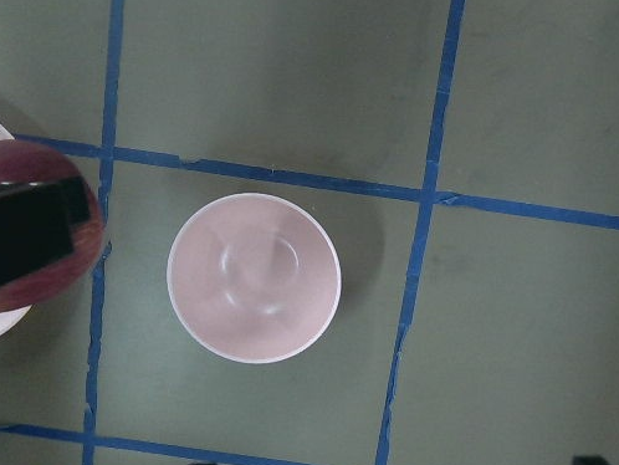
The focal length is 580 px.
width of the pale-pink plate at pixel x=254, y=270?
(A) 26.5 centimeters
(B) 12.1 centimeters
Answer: B
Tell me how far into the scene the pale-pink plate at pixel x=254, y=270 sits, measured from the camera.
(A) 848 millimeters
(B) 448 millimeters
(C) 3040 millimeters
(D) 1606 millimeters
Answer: B
